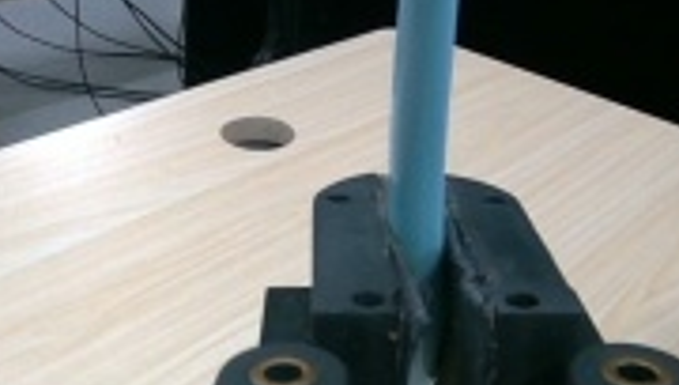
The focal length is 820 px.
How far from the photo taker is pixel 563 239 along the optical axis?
1.505 ft

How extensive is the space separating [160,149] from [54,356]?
19.2 cm

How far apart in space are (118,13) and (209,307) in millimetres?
1724

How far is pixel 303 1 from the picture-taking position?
4.773 ft

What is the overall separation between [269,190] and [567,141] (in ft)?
0.72

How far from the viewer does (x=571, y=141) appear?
56.8 centimetres

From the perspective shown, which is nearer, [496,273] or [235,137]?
[496,273]

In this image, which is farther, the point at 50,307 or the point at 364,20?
the point at 364,20

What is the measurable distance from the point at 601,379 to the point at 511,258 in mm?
20

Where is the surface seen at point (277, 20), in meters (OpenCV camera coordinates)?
(-0.117, -0.325, 1.542)

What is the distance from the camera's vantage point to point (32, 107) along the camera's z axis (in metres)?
1.83

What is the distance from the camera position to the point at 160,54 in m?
2.00

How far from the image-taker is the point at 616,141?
0.57 metres

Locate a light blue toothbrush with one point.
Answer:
(424, 16)

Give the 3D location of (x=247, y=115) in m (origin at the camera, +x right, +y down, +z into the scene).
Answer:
(-0.064, -0.054, 0.565)

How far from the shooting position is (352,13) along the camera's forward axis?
4.814 feet

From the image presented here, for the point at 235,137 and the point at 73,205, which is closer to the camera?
the point at 73,205

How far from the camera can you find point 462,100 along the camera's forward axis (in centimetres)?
61.3
